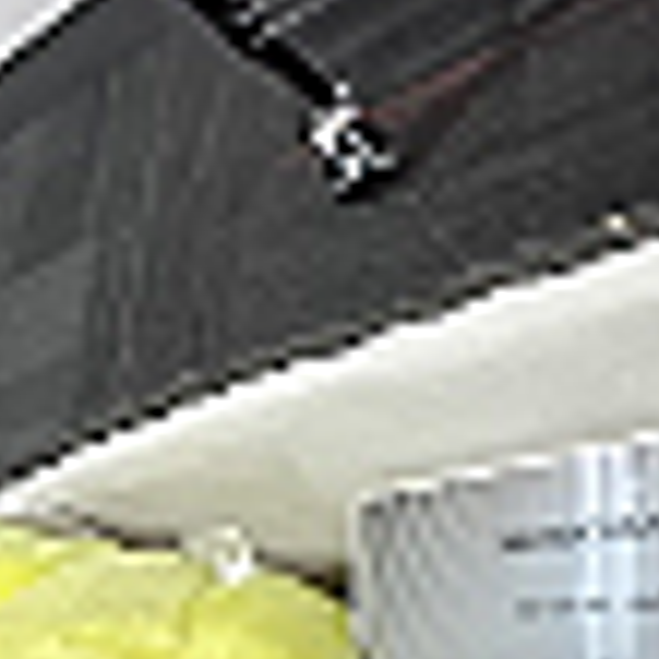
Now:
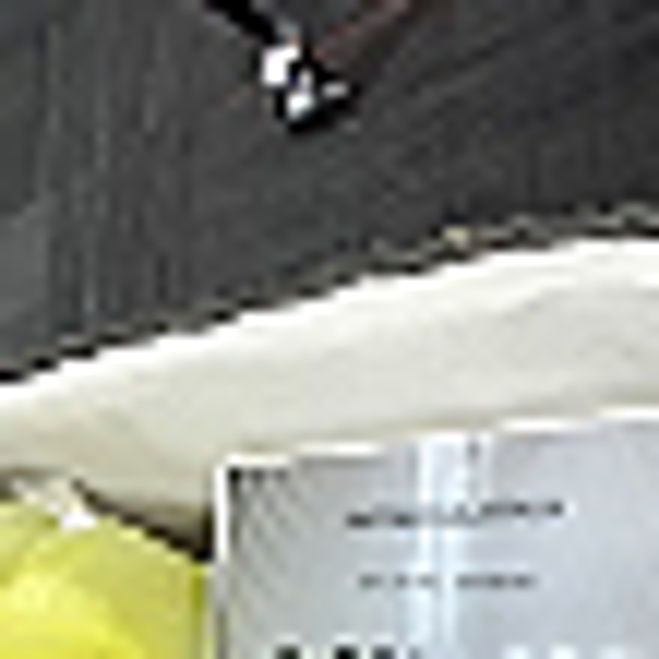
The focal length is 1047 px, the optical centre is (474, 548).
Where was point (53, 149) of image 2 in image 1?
[101, 194]
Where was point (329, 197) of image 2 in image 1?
[375, 268]
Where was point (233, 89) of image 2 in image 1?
[284, 149]
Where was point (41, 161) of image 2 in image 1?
[88, 205]
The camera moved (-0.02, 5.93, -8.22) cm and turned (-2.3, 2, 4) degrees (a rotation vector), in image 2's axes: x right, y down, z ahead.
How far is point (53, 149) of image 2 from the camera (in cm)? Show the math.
Same point in image 1: (101, 194)
Lens distortion: small
Corrected for the turn = (101, 194) rotated by (2.3, -2, -4) degrees = (28, 170)
Parallax in x = 28 - 53 = -25 px
Pixels from centre = 28 - 474 = -446 px
Depth = (focal length * move right - pixels from centre * move ahead) / parallax = (1047 * (-0.02) - (-446) * (-8.22)) / (-25) = (-20.94 - 3666.12) / (-25) = -3687.06 / (-25) = 147.5 cm
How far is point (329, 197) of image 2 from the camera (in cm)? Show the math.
Same point in image 1: (375, 268)
Lens distortion: small
Corrected for the turn = (375, 268) rotated by (2.3, -2, -4) degrees = (316, 230)
Parallax in y = 230 - 197 = 33 px
Pixels from centre = 230 - 548 = -318 px
Depth = (focal length * move down - pixels from centre * move ahead) / parallax = (1047 * 5.93 - (-318) * (-8.22)) / 33 = (6208.71 - 2613.96) / 33 = 3594.75 / 33 = 108.9 cm
